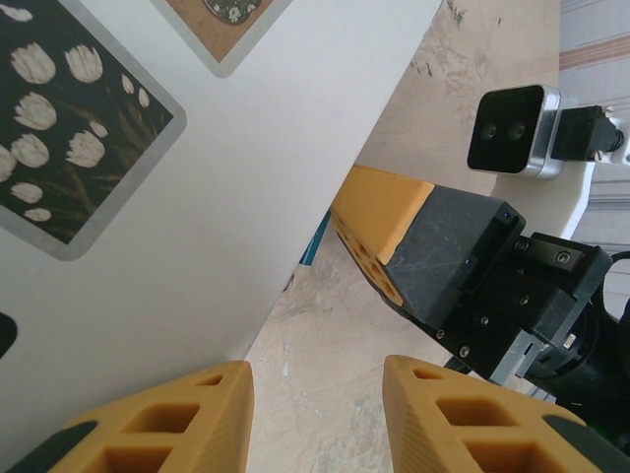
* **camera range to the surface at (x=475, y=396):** 70 millimeters
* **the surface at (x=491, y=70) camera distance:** 391 millimeters
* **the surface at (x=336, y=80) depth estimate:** 101 millimeters
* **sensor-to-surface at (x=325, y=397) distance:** 242 millimeters
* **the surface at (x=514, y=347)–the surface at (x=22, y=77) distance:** 163 millimeters
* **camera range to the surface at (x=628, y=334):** 185 millimeters
